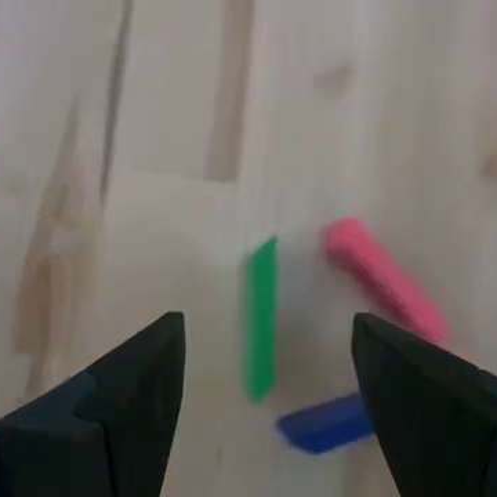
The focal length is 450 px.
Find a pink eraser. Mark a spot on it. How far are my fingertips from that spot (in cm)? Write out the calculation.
Where the fingertips would meet: at (270, 331), depth ≈ 11.0 cm
Pink eraser: at (355, 250), depth ≈ 13.9 cm
Forward = object depth - fingertip depth = 13.9 - 11.0 = 2.9 cm
Right of the fingertips ≈ 2.9 cm
Down from the fingertips ≈ -2.0 cm
Distance = √(forward² + right² + down²) = √(2.9² + 2.9² + (-2.0)²) = 4.6 cm
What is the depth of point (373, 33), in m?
0.16
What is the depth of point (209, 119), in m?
0.15
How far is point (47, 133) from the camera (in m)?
0.15
